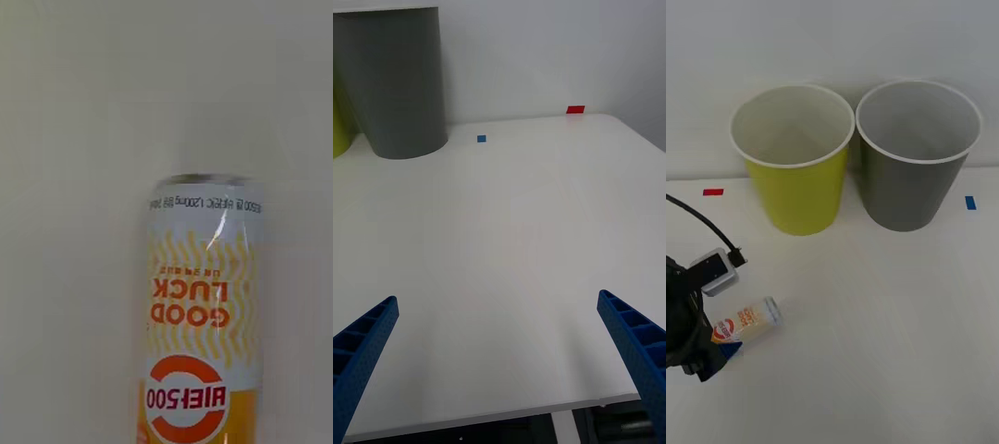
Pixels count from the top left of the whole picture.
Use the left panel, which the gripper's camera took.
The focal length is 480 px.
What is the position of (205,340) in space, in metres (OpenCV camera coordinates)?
(0.016, 0.047, 0.188)

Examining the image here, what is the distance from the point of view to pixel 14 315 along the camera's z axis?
255mm

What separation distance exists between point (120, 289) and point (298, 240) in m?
0.094

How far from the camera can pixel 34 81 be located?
0.271 metres

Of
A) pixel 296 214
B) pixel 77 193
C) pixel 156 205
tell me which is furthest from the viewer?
pixel 77 193

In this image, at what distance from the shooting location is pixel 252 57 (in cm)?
25.0

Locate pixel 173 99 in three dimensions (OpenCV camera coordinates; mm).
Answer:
(4, -64, 255)

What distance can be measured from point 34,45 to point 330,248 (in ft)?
0.634

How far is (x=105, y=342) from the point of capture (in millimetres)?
244

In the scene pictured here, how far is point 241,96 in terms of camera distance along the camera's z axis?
249 millimetres

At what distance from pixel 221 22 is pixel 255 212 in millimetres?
114

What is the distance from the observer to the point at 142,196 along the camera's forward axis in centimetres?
25.0

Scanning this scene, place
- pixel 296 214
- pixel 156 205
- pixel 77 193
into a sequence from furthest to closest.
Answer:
pixel 77 193, pixel 296 214, pixel 156 205

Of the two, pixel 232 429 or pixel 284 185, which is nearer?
pixel 232 429

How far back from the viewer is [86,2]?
0.890 feet

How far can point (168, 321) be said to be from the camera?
0.637ft

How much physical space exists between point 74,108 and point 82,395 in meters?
0.152

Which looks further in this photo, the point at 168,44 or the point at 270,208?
the point at 168,44

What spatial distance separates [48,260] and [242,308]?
11.3cm

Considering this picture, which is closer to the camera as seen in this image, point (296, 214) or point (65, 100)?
point (296, 214)

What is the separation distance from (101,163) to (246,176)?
77 mm

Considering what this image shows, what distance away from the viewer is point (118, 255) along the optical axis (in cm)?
24.9

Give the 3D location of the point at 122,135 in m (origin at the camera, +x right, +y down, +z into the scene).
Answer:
(-0.023, -0.045, 0.257)
